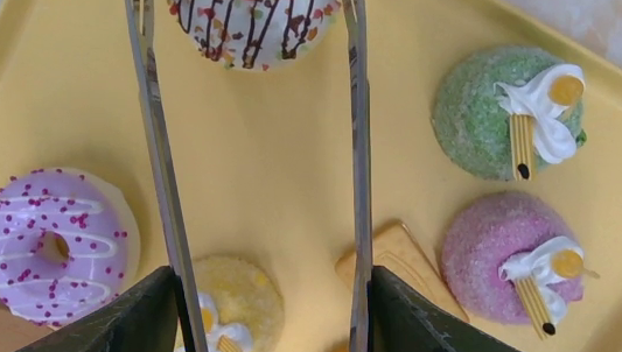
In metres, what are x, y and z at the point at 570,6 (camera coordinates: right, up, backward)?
(0.108, 0.071, -0.219)

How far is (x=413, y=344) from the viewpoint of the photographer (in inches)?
3.81

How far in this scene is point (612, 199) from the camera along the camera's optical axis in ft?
0.723

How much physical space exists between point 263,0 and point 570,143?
12.4 cm

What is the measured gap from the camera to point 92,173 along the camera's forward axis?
9.03 inches

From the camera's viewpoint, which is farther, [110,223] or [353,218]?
[353,218]

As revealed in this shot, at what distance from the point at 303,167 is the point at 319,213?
0.072 ft

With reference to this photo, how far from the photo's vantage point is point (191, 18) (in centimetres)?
19.7

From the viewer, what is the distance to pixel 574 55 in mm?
211

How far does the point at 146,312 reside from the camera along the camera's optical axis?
0.106 m

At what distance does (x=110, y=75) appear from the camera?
225 mm

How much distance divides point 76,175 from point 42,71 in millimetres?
56

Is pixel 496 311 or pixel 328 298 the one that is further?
pixel 328 298

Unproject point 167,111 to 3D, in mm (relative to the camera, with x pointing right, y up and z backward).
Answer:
(-65, 29, -227)

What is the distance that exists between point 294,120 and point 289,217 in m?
0.043

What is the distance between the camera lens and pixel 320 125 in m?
0.224

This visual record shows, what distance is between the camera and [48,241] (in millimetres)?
215

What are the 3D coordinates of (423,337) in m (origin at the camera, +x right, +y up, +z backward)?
(0.021, -0.030, -0.093)

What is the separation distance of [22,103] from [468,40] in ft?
0.657

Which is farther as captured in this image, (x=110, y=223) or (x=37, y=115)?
(x=37, y=115)

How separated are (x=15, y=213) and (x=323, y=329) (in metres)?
0.142
